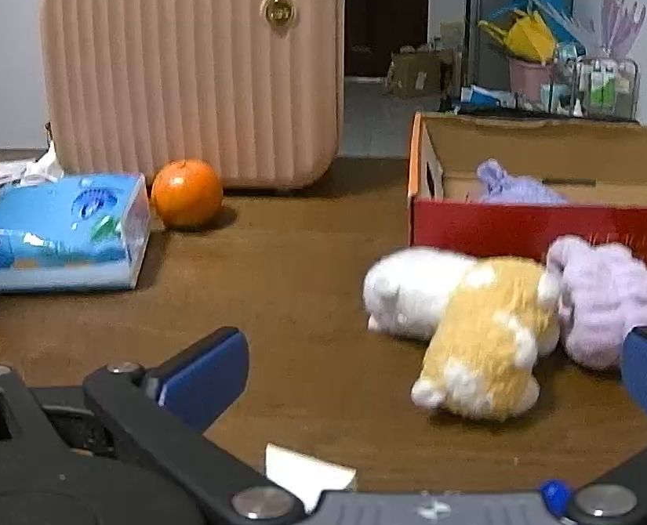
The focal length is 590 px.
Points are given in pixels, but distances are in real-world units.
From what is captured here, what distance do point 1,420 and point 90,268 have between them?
343 mm

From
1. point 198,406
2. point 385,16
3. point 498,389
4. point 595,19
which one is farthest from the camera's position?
point 385,16

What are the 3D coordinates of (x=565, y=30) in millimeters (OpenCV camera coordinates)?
(1068, -1035, 2323)

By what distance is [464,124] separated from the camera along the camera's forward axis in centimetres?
57.5

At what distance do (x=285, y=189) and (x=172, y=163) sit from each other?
0.126 m

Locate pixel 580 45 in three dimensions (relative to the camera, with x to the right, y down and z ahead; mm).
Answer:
(1059, -901, 2162)

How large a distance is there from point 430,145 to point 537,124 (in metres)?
0.114

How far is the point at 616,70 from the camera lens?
182.3cm

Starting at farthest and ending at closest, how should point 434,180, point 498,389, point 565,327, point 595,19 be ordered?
1. point 595,19
2. point 434,180
3. point 565,327
4. point 498,389

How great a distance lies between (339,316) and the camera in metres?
0.393

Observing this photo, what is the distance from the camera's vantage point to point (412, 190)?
0.390 meters

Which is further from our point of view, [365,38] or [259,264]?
[365,38]

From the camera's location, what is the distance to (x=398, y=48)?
4.683m

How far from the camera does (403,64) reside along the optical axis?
4166mm

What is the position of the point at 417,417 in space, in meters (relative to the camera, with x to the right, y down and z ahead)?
(0.048, 0.083, 0.304)

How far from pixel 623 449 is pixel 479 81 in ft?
10.036

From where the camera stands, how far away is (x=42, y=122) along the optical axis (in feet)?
9.679

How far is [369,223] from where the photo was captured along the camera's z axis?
1.700 ft

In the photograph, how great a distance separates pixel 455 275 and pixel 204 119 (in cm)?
31.8

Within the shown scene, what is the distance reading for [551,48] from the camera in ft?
7.685

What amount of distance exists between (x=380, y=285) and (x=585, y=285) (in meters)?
0.120

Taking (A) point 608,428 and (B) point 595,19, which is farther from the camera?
(B) point 595,19

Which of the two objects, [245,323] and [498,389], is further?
[245,323]
